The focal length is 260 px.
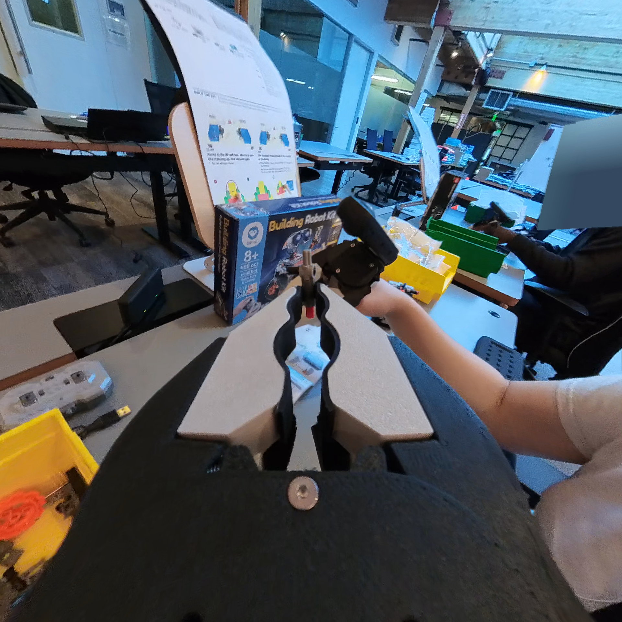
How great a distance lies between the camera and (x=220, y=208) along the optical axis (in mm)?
403

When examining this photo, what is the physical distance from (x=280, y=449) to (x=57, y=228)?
2554mm

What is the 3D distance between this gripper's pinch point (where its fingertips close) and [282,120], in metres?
0.593

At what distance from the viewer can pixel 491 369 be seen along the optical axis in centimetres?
38.6

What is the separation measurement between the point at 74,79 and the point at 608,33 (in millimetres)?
7105

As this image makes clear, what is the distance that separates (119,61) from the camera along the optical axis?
3241 mm

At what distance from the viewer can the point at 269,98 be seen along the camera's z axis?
54.1 centimetres

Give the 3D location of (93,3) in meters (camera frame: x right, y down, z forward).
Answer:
(-2.388, -3.382, 2.869)

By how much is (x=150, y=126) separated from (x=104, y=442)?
1.601 m

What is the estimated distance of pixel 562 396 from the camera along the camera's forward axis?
0.327 m

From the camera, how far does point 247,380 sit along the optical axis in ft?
0.258

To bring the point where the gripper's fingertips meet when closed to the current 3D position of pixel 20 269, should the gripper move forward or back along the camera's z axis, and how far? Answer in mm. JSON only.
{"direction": "forward", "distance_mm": 1373}

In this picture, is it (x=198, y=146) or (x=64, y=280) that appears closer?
(x=198, y=146)

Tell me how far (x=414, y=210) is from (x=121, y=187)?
3.041 metres

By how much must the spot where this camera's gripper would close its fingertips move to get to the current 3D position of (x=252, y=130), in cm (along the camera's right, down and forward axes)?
(-11.5, -34.1, 36.1)

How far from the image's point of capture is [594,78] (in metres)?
4.578

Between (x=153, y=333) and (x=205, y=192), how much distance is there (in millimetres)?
265

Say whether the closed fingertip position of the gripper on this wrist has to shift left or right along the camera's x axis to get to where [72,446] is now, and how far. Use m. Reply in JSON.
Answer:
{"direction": "left", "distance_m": 0.224}

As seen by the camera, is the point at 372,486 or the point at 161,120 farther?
the point at 161,120

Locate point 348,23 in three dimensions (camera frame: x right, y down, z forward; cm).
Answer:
(69.2, -531.0, 482.5)

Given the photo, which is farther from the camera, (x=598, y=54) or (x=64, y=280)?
(x=598, y=54)

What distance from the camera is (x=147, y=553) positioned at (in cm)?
4.3

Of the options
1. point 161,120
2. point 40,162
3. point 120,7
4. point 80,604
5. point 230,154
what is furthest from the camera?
point 120,7

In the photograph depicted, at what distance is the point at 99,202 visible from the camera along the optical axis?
241.7 centimetres

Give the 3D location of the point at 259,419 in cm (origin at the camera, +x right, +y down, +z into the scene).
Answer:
(-1.3, 2.8, 6.8)

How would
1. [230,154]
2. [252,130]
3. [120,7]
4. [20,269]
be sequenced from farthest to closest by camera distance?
[120,7] > [20,269] > [252,130] > [230,154]

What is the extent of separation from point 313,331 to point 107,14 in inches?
189.19
